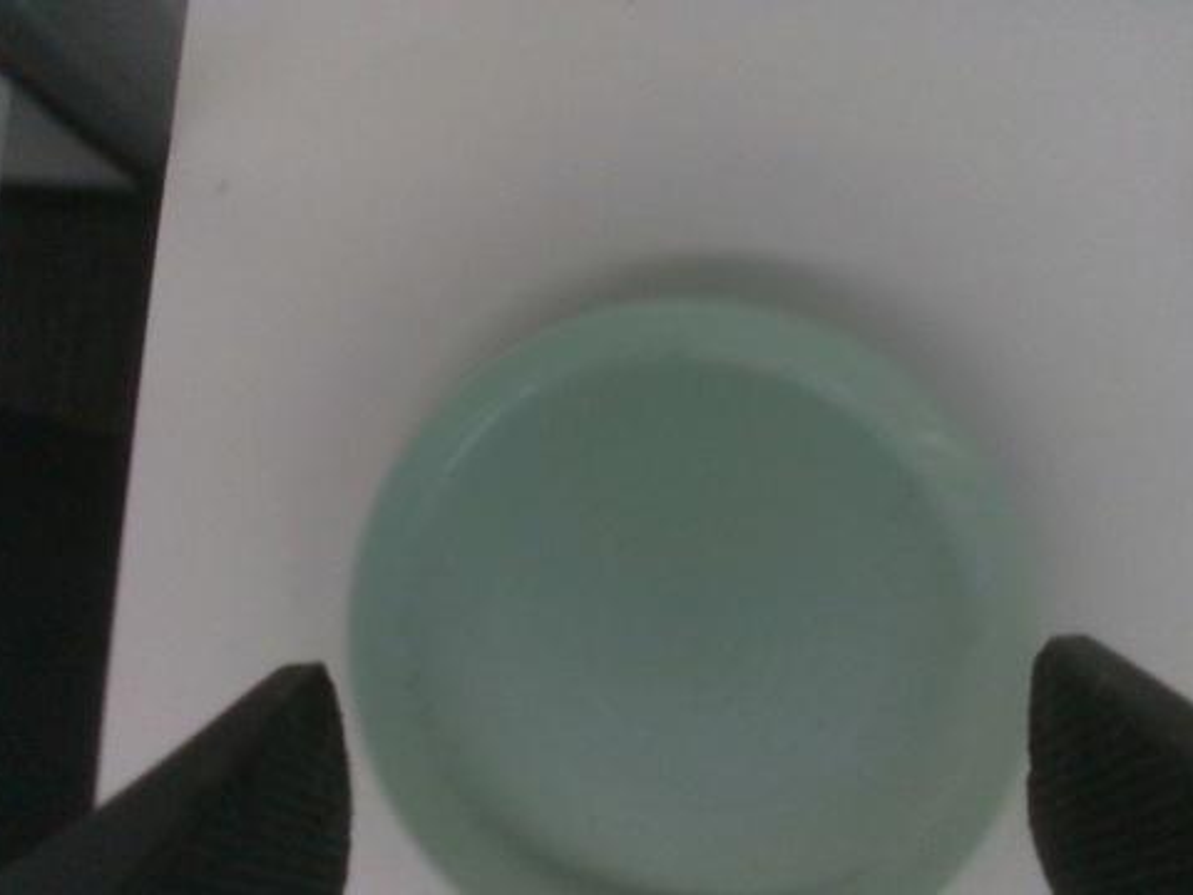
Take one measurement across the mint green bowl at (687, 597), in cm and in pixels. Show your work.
Real span ~ 18.9 cm
Edge pixels: (351, 596), (1035, 596)
Span in pixels = 1035 - 351 = 684 px
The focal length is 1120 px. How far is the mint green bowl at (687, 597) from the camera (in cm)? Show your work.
Depth = focal length * real span / span in pixels = 1120 * 18.9 / 684 = 30.9 cm
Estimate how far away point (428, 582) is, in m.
0.314
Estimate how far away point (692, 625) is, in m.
0.314
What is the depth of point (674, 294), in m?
0.330
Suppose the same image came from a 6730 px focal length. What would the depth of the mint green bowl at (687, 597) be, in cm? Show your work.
Depth = focal length * real span / span in pixels = 6730 * 18.9 / 684 = 186.0 cm
